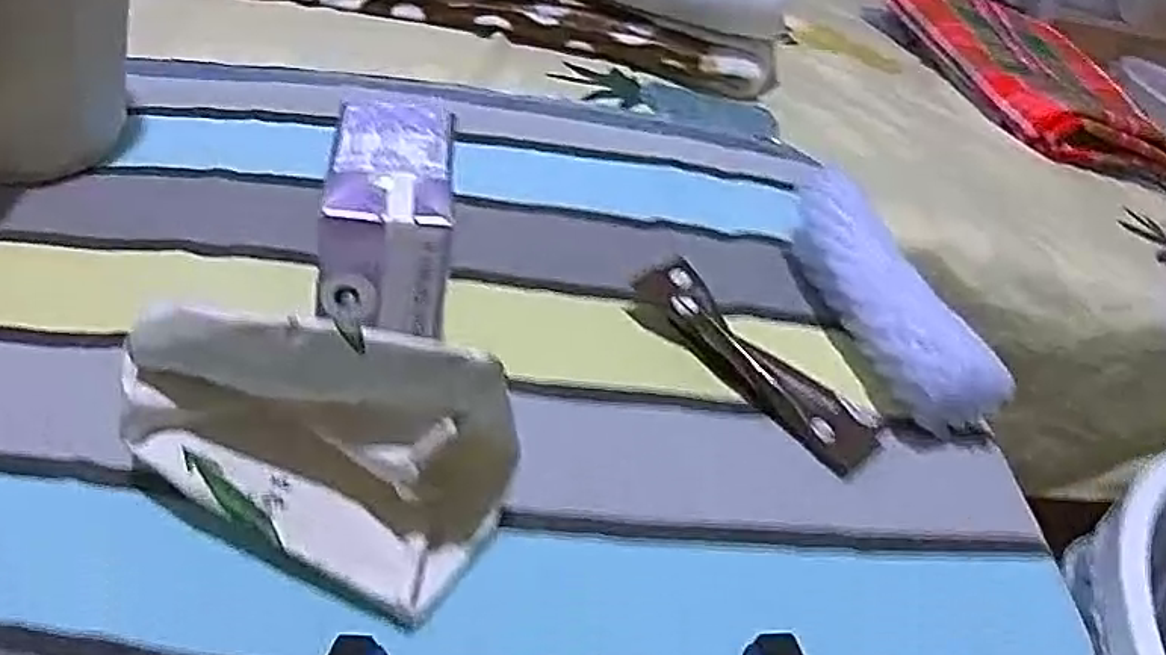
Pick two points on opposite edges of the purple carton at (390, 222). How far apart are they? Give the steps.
Real size ≈ 3.5 cm
Edge pixels: (319, 217), (453, 227)
Size in the image = √((453 − 319)² + (227 − 217)²) = 134 px
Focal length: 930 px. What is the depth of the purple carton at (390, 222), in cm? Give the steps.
Depth = focal length × real size ÷ size in the image = 930 × 3.5 ÷ 134 = 24.3 cm
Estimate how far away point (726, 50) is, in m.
0.69
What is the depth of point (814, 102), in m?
0.71
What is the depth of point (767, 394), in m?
0.28
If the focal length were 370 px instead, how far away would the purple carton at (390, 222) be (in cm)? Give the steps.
Depth = focal length × real size ÷ size in the image = 370 × 3.5 ÷ 134 = 9.7 cm
